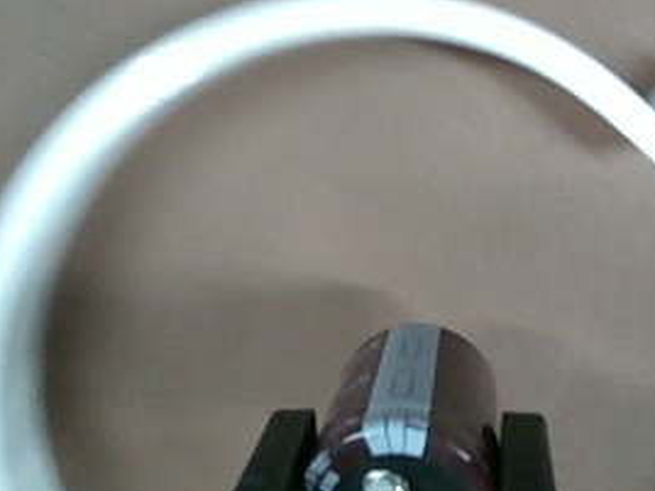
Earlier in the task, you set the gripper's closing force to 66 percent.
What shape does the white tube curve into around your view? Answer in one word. Arc
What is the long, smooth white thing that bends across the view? A curved white tube or cable
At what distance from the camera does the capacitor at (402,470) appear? 135 millimeters
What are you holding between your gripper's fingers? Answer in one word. Capacitor
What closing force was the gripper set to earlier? The gripper's closing force was set to 66 percent.
